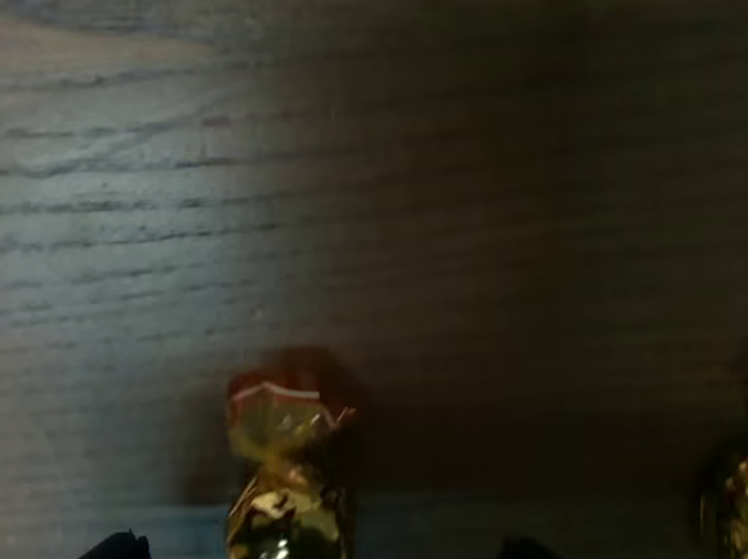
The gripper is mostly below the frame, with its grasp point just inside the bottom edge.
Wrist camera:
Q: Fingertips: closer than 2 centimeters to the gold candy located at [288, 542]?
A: Yes.
